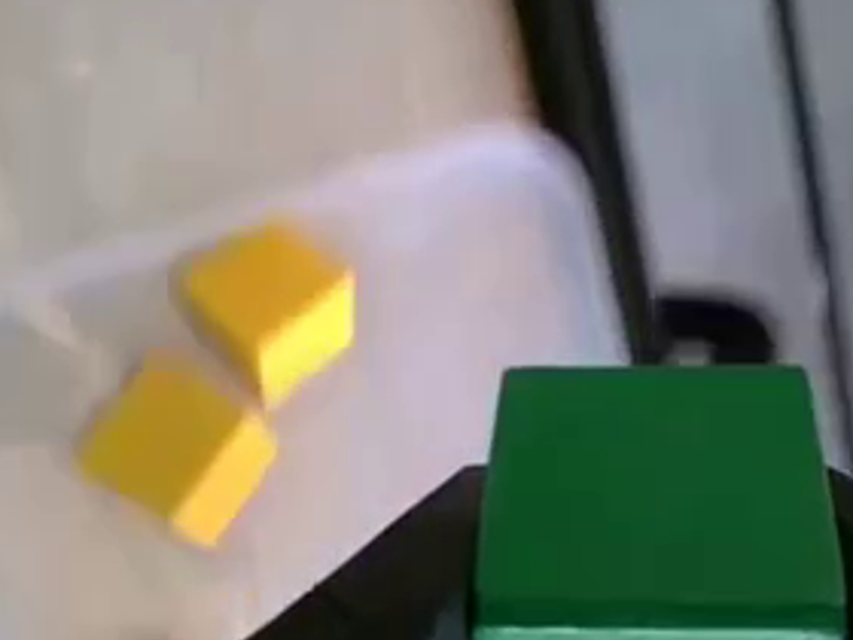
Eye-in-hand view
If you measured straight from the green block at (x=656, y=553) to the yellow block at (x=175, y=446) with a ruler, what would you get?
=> It comes to 0.188 m.
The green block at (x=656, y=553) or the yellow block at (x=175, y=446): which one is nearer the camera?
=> Closer: the green block
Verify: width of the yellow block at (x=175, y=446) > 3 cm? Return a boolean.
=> True
